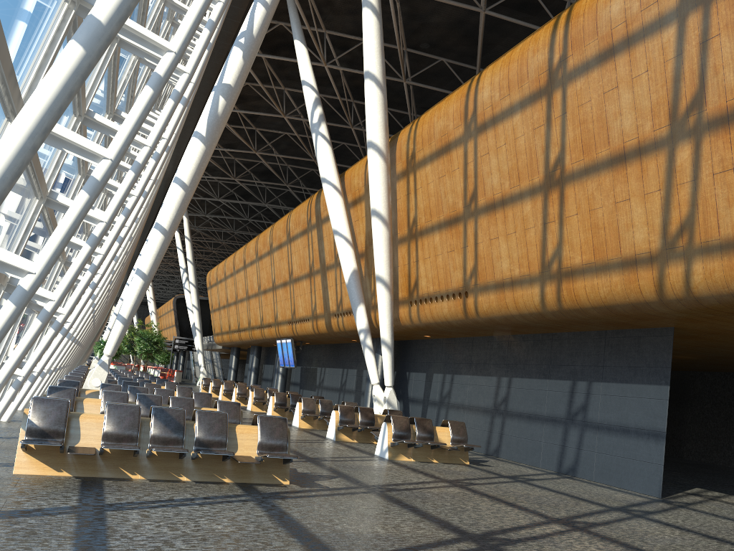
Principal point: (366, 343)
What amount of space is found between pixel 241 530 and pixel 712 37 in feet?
27.2

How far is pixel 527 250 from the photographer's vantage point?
39.5ft

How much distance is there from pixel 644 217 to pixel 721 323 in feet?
7.92

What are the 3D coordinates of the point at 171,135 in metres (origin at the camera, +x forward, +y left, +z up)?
(10.71, 3.31, 3.54)

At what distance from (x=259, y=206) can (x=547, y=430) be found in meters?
53.2

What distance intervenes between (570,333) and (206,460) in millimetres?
8733

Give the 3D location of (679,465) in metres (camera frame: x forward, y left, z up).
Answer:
(19.28, -9.54, -3.71)

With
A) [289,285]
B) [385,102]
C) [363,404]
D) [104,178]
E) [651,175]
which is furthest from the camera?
[289,285]

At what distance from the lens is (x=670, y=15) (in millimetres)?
8666

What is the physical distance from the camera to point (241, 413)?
1141 centimetres

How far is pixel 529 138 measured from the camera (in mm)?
11614

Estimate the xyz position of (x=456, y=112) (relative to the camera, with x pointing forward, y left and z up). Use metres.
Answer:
(13.68, -1.93, 5.00)

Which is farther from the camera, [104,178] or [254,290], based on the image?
[254,290]

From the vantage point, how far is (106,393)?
412 inches

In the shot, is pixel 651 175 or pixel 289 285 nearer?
pixel 651 175

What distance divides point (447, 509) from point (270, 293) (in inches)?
885

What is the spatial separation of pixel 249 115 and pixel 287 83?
5464 millimetres

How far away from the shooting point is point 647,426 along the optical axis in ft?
37.8

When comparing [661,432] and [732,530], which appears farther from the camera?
[661,432]

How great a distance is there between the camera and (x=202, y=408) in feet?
36.7

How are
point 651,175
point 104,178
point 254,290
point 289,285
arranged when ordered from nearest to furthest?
point 104,178 < point 651,175 < point 289,285 < point 254,290

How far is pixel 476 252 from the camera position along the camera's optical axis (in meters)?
13.6

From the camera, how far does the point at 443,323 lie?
1559cm
